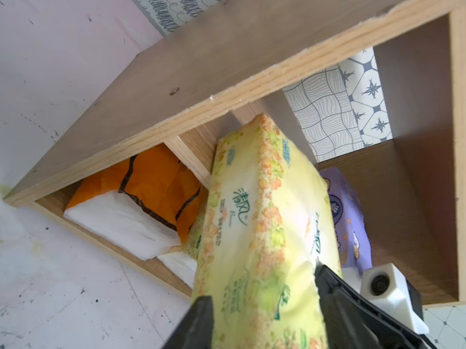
The side offset from the fingertips to the orange pack at 149,179 works out to 105 millimeters to the left.
In the pointing direction, the distance still to close between the jaws and the orange pack at 149,179 is 132 millimeters.
